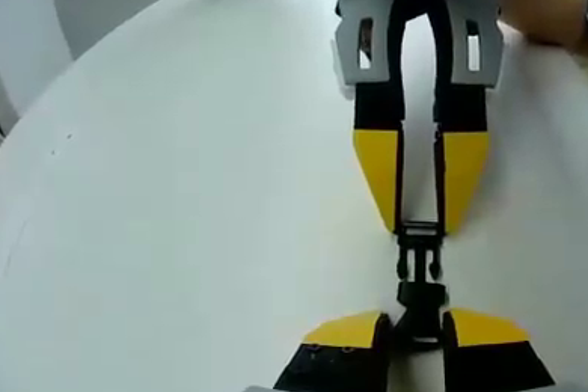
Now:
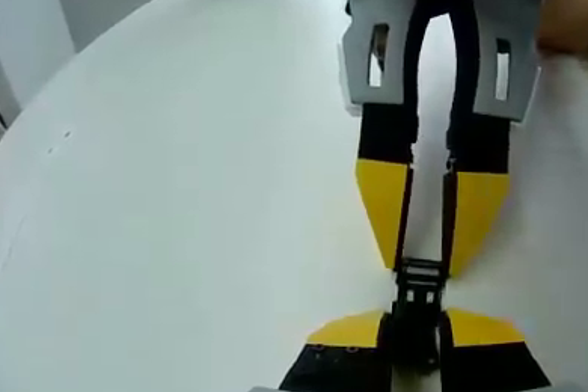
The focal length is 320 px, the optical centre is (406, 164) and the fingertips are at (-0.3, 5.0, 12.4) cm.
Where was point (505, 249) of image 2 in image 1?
[496, 214]
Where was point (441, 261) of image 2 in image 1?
[437, 221]
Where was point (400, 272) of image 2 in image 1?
[400, 234]
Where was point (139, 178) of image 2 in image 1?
[142, 174]
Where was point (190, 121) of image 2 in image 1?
[193, 118]
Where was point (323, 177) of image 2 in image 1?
[321, 171]
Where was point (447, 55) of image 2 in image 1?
[427, 49]
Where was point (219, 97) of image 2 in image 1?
[220, 95]
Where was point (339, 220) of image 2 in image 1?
[338, 212]
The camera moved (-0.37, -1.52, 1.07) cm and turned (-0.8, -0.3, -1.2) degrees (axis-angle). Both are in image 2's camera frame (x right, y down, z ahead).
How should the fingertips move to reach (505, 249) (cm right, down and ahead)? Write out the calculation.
In image 1: (496, 214)
Lens distortion: too large to triangulate
Depth: about 15.0 cm
Right of the camera: about 5.0 cm
Down from the camera: about 4.2 cm
From the fingertips = (right, down, depth) - fingertips = (5.0, 4.2, 15.0) - (-0.3, 5.0, 12.4) = (5.3, -0.8, 2.6) cm
Between the fingers? no
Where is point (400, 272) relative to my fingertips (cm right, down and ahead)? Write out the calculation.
In image 1: (400, 234)
Lens distortion: small
Corrected for the turn = (400, 234) rotated by (0.8, 0.3, 1.2) degrees = (400, 229)
Disparity in y = 229 - 272 = -43 px
Pixels from centre = 229 - 164 = 65 px
Depth = (focal length * move down - pixels from centre * move ahead) / disparity = (320 * (-1.52) - 65 * 1.07) / (-43) = (-486.4 - 69.55) / (-43) = -555.95 / (-43) = 12.9 cm
Right of the camera: about -0.2 cm
Down from the camera: about 4.5 cm
From the fingertips = (right, down, depth) - fingertips = (-0.2, 4.5, 12.9) - (-0.3, 5.0, 12.4) = (0.1, -0.5, 0.5) cm
Between the fingers? yes
